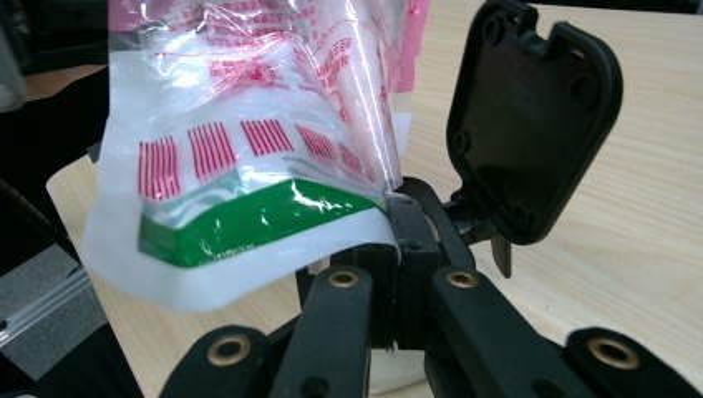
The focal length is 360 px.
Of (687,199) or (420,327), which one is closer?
(420,327)

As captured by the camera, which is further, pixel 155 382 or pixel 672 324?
pixel 155 382

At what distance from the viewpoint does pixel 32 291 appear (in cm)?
122.6

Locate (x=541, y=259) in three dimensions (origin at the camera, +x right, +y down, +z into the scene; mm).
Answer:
(121, 39, 227)

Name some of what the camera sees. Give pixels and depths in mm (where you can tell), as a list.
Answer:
- clear plastic bag (249, 125)
- wooden bench (630, 249): 219 mm

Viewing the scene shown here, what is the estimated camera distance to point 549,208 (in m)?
0.12

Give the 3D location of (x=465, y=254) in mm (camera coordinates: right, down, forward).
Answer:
(46, 22, 144)

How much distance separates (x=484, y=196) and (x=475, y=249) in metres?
0.10

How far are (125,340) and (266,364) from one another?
0.26 metres

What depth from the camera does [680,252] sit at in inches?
8.32

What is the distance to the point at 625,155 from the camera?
27.1 cm

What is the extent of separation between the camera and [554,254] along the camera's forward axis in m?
0.23

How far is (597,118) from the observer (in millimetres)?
93

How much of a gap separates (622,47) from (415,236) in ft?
1.39

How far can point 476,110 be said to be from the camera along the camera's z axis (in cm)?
15.2

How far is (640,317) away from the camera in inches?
7.56

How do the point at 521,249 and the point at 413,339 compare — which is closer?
the point at 413,339

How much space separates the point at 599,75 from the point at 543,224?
0.162 feet
